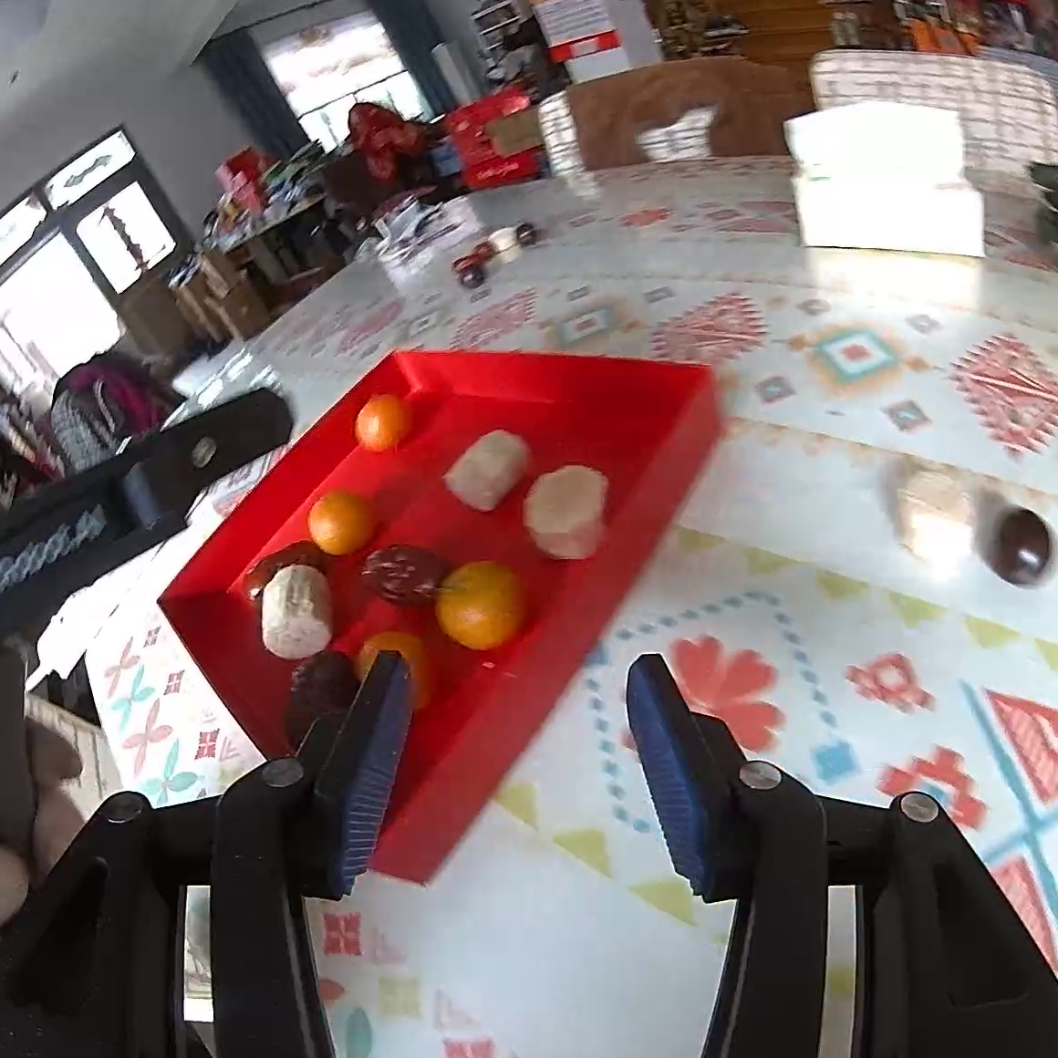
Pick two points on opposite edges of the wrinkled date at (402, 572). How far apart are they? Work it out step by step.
Real size ≈ 2.6 cm
Edge pixels: (388, 600), (417, 547)
Apparent size = √((417 − 388)² + (600 − 547)²) = 60 px
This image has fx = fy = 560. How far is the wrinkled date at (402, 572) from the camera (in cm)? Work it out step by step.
Depth = focal length × real size ÷ apparent size = 560 × 2.6 ÷ 60 = 24.3 cm
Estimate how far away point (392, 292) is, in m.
0.598
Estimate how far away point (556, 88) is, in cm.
213.0
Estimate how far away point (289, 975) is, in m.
0.039
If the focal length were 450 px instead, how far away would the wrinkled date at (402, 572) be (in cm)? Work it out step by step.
Depth = focal length × real size ÷ apparent size = 450 × 2.6 ÷ 60 = 19.5 cm
